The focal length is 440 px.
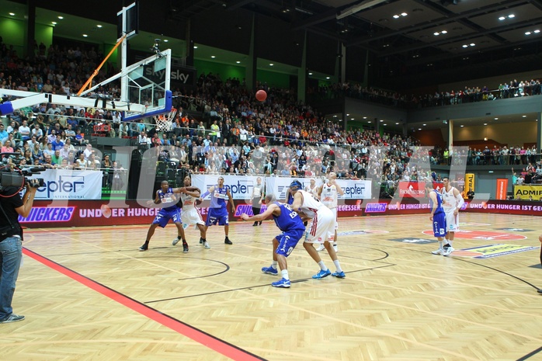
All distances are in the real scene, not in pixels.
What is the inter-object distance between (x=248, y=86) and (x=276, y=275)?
29.7 m

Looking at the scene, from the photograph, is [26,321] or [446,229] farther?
[446,229]

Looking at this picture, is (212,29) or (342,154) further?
(212,29)

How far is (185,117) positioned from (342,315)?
746 inches

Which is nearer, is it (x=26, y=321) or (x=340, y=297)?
(x=26, y=321)

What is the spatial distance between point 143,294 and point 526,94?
4102 cm

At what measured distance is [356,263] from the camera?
1052 centimetres

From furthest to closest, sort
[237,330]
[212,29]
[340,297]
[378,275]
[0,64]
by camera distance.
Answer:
[212,29] > [0,64] > [378,275] > [340,297] > [237,330]

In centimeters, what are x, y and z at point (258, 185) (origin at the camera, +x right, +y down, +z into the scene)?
(-61, 26, 2088)

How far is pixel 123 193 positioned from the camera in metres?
18.2

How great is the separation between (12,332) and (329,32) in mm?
37554

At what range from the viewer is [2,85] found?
19.8 meters

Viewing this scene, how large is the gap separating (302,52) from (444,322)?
37565mm

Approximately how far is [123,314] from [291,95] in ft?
119

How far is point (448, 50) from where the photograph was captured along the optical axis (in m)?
45.6

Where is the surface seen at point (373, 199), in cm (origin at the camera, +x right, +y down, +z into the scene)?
(660, 120, 2812)

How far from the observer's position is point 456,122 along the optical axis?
46.9 meters

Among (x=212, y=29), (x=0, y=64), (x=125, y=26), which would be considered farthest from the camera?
(x=212, y=29)

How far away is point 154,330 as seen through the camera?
5.39m

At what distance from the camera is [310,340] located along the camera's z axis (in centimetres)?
517

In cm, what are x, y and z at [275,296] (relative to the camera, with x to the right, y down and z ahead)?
(7, 191, 717)

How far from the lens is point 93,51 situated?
1160 inches

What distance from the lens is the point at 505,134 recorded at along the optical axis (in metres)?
48.4
